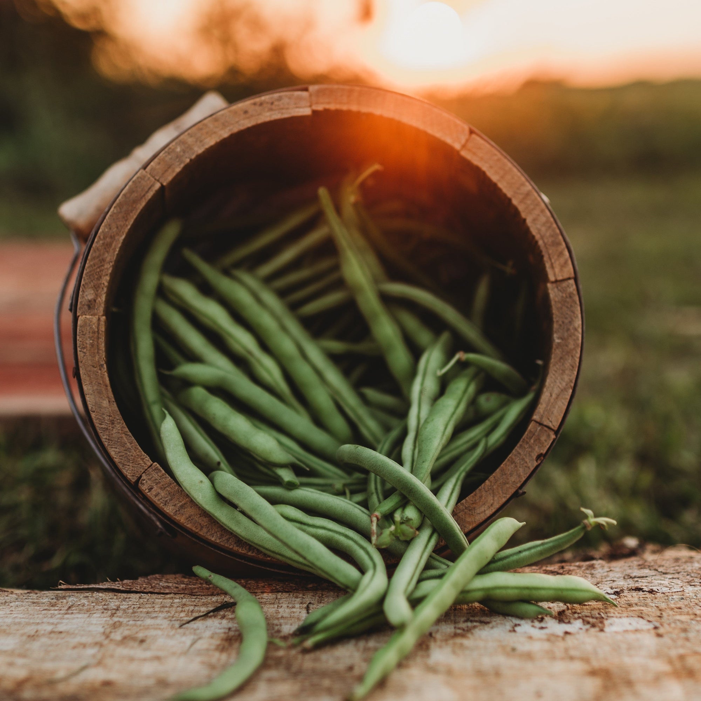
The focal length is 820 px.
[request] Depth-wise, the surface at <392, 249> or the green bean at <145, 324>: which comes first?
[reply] the green bean at <145, 324>
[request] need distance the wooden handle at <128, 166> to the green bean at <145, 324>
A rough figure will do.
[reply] about 0.09 metres
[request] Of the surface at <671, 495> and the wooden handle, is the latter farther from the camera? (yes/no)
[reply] no
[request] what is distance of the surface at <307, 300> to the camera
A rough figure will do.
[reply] about 0.42 metres
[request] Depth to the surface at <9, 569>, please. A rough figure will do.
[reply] about 0.41 metres
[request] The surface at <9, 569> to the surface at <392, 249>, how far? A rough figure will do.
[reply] about 0.25 metres
